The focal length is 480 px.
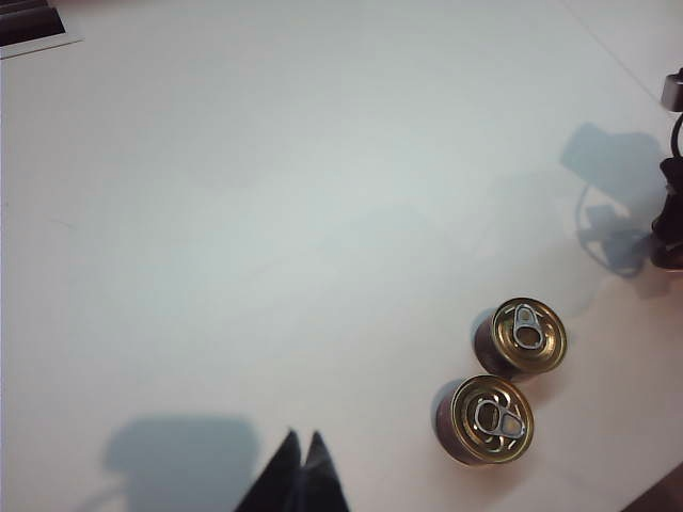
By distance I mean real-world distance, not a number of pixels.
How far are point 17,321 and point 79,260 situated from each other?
5.5 centimetres

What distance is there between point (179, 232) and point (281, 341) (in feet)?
0.385

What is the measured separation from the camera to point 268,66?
0.460 metres

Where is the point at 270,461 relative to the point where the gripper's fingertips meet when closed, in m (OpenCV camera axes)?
(-0.042, 0.092, 0.215)

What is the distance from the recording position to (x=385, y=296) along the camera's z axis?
1.222 ft

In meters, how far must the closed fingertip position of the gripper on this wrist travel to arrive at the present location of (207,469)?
0.243

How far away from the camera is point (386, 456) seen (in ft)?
1.056

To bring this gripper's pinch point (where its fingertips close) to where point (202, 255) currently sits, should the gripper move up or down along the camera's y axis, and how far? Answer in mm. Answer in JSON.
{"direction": "up", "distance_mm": 39}

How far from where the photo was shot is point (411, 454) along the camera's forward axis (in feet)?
1.064

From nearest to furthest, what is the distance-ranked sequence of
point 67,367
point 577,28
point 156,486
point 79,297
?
point 156,486, point 67,367, point 79,297, point 577,28

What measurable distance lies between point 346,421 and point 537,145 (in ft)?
1.029

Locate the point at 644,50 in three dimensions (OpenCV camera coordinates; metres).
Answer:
(0.332, -0.234, 0.549)

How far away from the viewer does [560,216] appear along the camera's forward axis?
0.430 meters

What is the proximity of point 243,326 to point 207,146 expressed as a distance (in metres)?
0.163

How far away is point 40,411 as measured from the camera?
30.5 centimetres

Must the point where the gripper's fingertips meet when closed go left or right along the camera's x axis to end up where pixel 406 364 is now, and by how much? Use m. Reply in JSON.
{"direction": "right", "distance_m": 0.049}

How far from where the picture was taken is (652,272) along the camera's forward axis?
0.416 meters

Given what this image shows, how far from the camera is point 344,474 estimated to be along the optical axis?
0.314m

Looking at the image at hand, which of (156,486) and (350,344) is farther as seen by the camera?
(350,344)

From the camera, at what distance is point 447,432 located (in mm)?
312

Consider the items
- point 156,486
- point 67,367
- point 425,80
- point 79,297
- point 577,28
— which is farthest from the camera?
point 577,28

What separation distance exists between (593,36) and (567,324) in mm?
359

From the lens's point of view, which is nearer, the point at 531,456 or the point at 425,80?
the point at 531,456

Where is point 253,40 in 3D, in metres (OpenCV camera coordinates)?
(-0.094, -0.211, 0.472)

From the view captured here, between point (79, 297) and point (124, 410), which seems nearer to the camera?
point (124, 410)

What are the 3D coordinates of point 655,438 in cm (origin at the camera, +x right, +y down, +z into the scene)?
(22.2, 13.2, 35.3)

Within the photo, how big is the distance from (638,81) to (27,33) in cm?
61.0
